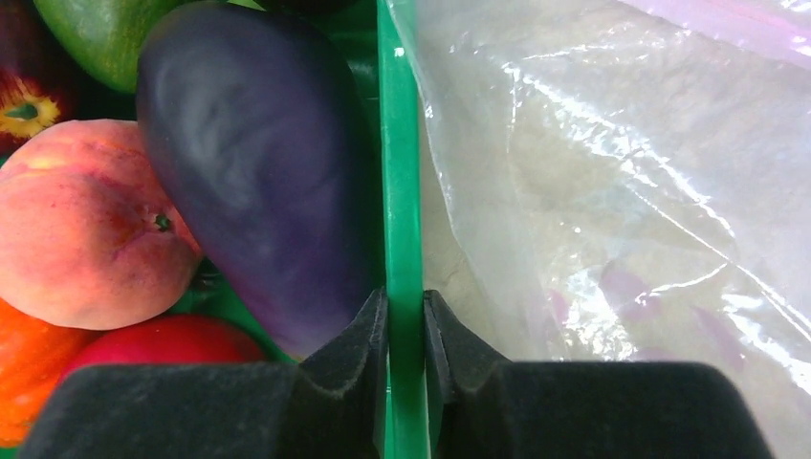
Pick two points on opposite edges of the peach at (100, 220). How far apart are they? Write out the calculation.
Physical size ≈ 7.5 cm
Endpoints: (100, 120), (100, 329)
Size in pixels = 329 − 120 = 209 px
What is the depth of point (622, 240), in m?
0.18
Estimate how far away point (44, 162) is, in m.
0.14
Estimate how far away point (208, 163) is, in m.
0.13
